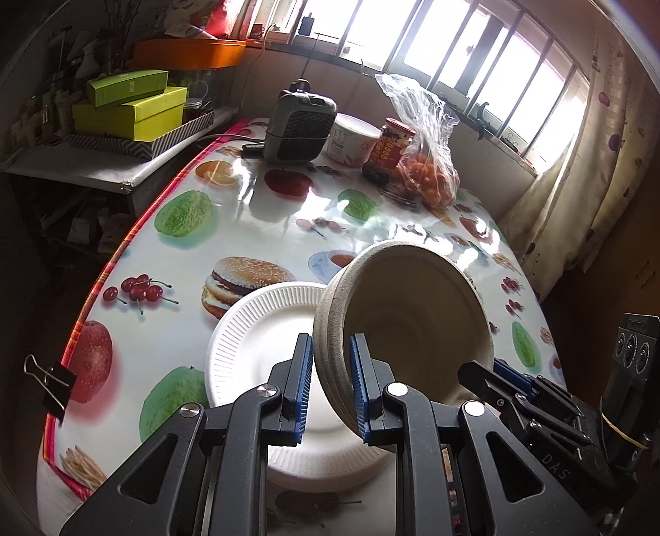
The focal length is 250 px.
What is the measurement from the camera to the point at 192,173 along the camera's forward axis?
32.5 centimetres

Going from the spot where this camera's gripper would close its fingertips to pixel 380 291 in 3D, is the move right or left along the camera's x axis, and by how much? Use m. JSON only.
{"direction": "right", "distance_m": 0.036}

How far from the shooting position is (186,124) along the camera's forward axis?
1.227 ft

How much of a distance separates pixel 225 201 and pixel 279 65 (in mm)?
521

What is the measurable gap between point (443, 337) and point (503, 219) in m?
0.859

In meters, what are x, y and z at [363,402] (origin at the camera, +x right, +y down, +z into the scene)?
(0.011, 0.041, 0.075)

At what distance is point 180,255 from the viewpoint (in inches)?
9.33

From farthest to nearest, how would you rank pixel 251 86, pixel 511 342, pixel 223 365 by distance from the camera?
pixel 251 86
pixel 511 342
pixel 223 365

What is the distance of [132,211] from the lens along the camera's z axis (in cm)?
34.9

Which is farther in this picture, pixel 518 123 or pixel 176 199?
pixel 518 123

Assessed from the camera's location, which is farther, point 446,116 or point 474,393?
point 446,116

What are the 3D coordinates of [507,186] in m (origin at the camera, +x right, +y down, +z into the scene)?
(0.638, -0.321, 0.698)

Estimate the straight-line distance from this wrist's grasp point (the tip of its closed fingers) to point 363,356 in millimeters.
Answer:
34

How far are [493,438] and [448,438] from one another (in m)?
0.016

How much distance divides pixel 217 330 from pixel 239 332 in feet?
0.058

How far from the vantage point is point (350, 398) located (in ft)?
0.339

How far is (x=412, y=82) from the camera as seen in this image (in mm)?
400

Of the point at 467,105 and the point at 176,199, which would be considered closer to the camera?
the point at 176,199

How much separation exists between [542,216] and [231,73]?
39.77 inches

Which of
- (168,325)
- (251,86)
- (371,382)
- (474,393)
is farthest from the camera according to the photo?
(251,86)

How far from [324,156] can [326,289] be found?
0.450m

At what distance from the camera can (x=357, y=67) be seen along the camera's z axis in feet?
1.680

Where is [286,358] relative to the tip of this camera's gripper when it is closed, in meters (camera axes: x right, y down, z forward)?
(-0.035, 0.033, 0.071)

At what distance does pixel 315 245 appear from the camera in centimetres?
31.2

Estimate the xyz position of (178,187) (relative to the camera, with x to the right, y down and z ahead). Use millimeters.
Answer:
(-212, -126, 298)

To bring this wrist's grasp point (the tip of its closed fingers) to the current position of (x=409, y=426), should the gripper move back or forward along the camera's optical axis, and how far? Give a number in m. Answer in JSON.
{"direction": "back", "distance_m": 0.069}

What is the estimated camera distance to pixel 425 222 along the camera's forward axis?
0.455 metres
